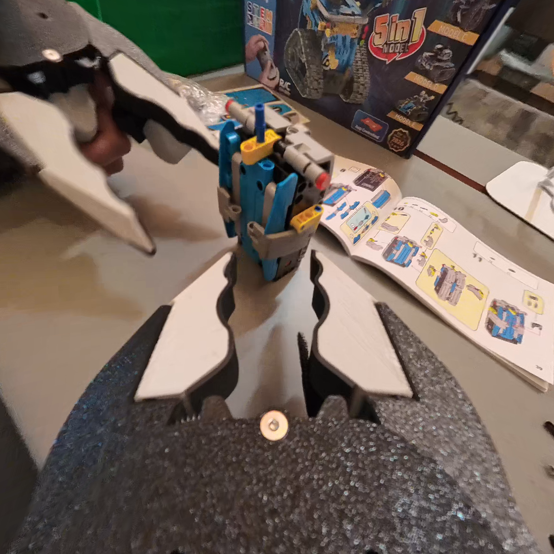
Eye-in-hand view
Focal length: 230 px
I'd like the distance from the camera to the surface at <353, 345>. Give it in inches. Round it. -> about 3 inches
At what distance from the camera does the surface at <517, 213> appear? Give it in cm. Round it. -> about 30 centimeters
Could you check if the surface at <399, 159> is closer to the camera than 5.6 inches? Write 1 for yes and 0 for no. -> 0
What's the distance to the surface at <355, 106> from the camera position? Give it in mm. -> about 337 millimeters
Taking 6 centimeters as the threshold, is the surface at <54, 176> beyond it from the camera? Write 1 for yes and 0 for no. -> 1
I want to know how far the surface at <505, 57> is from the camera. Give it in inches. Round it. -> about 97 inches
